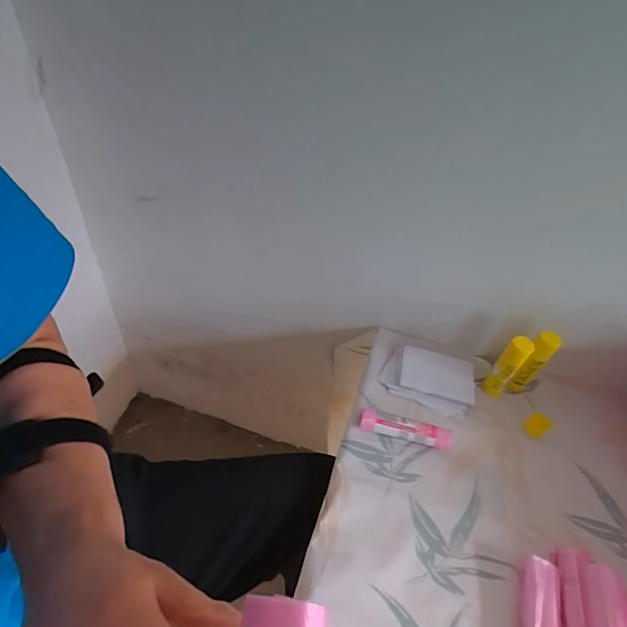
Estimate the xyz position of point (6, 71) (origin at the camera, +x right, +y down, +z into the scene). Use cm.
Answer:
(-43.2, -34.0, 59.0)

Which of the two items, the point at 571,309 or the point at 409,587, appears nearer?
the point at 409,587

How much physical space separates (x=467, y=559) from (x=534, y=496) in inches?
4.94

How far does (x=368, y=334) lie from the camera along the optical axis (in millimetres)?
697

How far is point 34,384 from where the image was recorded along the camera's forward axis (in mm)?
266

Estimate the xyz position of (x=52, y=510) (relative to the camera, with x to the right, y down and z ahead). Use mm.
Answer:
(-126, 95, 202)

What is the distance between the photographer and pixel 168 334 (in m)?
0.903

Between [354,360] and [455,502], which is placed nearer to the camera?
[455,502]

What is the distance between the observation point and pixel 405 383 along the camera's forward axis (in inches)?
23.75

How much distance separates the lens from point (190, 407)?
104.4 cm

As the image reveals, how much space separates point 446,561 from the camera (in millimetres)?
464

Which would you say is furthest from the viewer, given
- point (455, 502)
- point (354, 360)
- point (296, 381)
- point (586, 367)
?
point (296, 381)

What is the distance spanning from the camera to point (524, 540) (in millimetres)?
485

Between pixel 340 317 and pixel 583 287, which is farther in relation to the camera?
pixel 340 317

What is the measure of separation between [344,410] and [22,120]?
29.36 inches

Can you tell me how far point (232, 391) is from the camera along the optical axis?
938mm

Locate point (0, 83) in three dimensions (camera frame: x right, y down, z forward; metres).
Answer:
(-0.452, -0.333, 0.605)

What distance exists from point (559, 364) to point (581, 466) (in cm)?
14.0

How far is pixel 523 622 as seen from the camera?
41.3cm

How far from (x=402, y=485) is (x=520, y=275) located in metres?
0.292

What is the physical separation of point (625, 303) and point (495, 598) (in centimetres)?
38.3

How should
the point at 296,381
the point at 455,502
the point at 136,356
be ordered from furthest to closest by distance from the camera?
the point at 136,356
the point at 296,381
the point at 455,502

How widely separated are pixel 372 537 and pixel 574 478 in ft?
0.912
